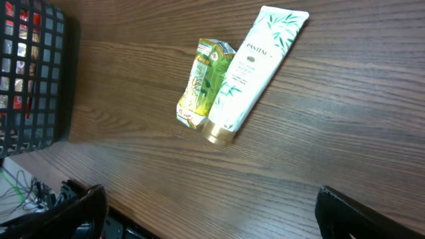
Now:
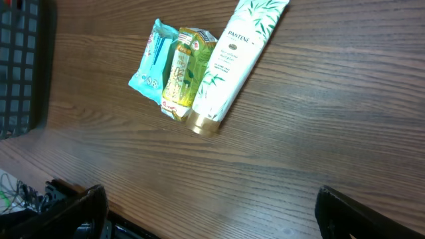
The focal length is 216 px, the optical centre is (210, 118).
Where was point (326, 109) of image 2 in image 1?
[343, 124]
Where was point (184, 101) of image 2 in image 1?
[201, 110]
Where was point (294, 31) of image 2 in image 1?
[313, 45]
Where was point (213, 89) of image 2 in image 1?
[230, 99]
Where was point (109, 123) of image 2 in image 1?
[126, 127]
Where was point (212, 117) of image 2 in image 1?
[227, 128]
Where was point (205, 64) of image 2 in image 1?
[222, 74]
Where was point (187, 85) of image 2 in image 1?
[204, 94]
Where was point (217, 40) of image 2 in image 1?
[235, 52]
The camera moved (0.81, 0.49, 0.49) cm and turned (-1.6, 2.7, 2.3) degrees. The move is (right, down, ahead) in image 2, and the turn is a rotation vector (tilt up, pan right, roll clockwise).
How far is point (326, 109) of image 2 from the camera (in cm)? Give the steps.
Same point in image 1: (343, 124)
Lens distortion: small
Corrected for the turn = (343, 124) rotated by (1.6, -2.7, -2.3) degrees = (329, 113)
Parallax in y = 113 - 109 = 4 px, too small to triangulate
Depth: about 27.6 cm
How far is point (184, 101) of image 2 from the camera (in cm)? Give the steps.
Same point in image 1: (201, 110)
Lens distortion: small
Corrected for the turn = (201, 110) rotated by (1.6, -2.7, -2.3) degrees = (190, 104)
Parallax in x = 190 - 184 = 6 px, too small to triangulate
Depth: about 32.3 cm
